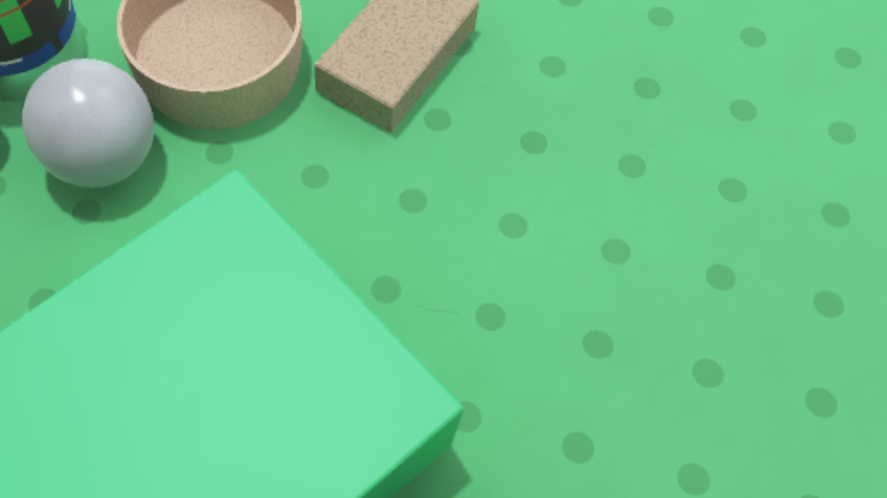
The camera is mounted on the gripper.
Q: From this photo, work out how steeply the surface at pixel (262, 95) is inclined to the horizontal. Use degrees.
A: 86
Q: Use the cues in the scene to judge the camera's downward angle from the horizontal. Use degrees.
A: 61
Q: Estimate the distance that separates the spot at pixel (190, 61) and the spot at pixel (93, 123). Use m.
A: 0.064
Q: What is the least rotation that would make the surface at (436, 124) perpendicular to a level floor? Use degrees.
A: 90
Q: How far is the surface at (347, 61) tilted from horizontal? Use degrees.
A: 0
